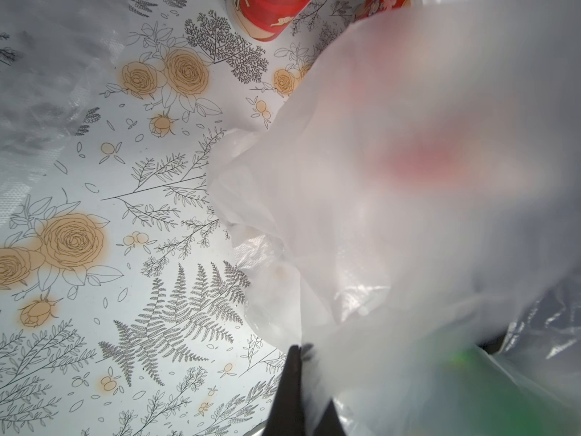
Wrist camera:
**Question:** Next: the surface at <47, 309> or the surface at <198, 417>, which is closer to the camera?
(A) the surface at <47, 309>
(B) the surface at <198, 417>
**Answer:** (A)

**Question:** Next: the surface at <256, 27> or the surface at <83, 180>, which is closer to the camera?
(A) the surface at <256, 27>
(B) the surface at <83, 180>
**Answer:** (B)

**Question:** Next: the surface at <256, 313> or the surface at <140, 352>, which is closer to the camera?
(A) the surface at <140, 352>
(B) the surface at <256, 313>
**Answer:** (A)

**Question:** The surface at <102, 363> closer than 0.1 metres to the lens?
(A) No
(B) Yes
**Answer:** (A)

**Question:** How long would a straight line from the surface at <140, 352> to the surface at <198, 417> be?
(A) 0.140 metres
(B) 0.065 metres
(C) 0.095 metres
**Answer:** (C)

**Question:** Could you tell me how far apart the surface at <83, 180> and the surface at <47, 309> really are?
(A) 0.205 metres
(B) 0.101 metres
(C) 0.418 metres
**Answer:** (B)

